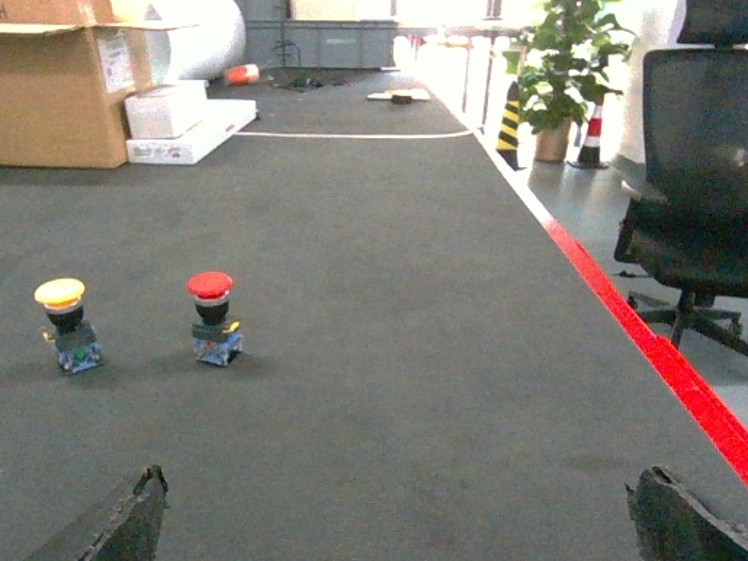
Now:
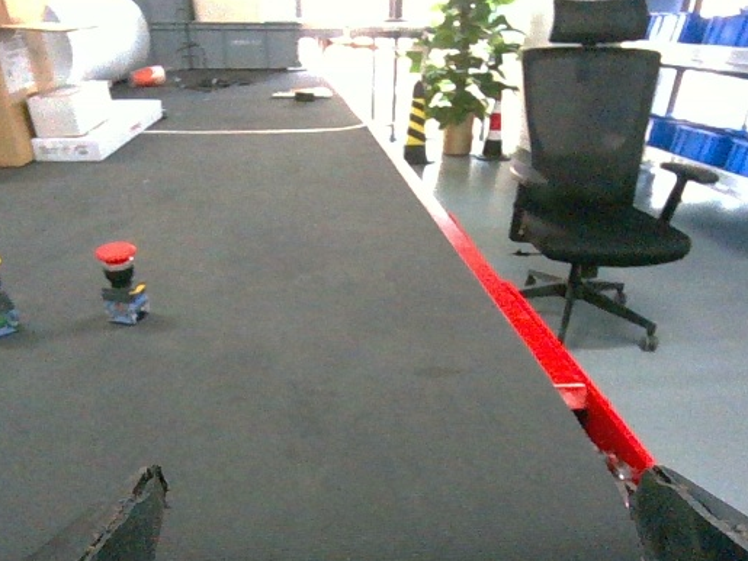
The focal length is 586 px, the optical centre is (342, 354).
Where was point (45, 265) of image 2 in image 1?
[132, 283]
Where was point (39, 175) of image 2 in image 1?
[133, 178]
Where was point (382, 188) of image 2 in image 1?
[495, 207]
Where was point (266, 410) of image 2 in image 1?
[382, 499]
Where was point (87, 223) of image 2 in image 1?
[178, 234]
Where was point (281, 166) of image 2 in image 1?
[381, 177]
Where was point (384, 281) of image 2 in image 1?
[509, 325]
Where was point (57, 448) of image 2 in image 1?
hidden
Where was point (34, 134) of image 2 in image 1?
[129, 135]
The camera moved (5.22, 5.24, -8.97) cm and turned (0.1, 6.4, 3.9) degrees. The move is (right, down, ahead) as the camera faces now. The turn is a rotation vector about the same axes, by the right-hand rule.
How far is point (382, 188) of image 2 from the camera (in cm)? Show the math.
Same point in image 1: (495, 207)
Lens distortion: small
Without the rotation = (495, 207) rotated by (-0.1, -6.4, -3.9) degrees = (417, 204)
Disparity in x = 417 - 382 = 35 px
Pixels from centre = 417 - 342 = 75 px
Depth = (focal length · move right - pixels from centre · move ahead) / disparity = (586 · 5.22 - 75 · (-8.97)) / 35 = (3058.92 - (-672.75)) / 35 = 3731.67 / 35 = 106.6 cm
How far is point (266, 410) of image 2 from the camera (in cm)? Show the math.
Same point in image 1: (382, 499)
Lens distortion: small
Without the rotation = (382, 499) rotated by (-0.1, -6.4, -3.9) degrees = (326, 499)
Disparity in y = 499 - 410 = 89 px
Pixels from centre = 499 - 354 = 145 px
Depth = (focal length · move down - pixels from centre · move ahead) / disparity = (586 · 5.24 - 145 · (-8.97)) / 89 = (3070.64 - (-1300.65)) / 89 = 4371.29 / 89 = 49.1 cm
